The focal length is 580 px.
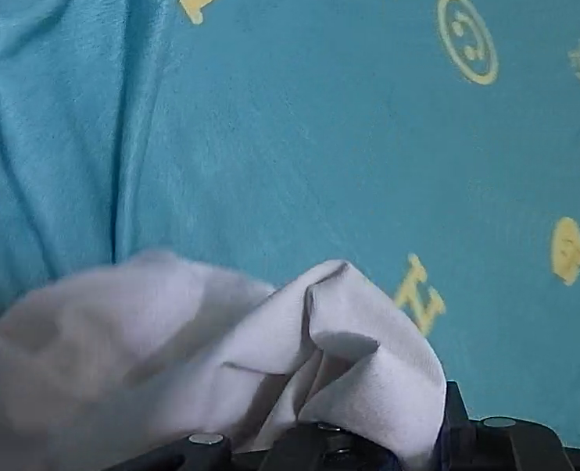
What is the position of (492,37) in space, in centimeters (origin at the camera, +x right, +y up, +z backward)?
(15.0, 15.6, -41.4)

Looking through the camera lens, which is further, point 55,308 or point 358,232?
point 358,232

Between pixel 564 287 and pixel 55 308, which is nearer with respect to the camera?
pixel 55 308

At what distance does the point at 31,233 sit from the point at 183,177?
7.4cm

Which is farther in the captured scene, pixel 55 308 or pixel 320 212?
pixel 320 212

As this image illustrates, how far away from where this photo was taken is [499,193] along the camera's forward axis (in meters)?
0.392

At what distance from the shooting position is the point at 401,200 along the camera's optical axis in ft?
1.047

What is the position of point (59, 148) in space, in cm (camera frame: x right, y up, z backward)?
(-8.0, 3.0, -18.8)

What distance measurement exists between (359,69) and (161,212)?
15.0 cm

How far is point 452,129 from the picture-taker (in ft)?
1.188

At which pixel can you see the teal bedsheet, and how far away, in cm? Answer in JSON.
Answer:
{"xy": [333, 90], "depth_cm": 29.5}

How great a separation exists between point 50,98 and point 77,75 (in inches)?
0.84

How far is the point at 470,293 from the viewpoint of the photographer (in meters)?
0.354

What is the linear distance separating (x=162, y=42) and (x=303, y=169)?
9.3 centimetres

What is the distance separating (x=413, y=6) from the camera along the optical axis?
0.350 meters

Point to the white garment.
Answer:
[114, 340]

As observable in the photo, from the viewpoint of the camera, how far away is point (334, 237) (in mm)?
281

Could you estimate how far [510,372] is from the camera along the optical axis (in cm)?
38.2

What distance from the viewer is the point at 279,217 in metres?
0.261
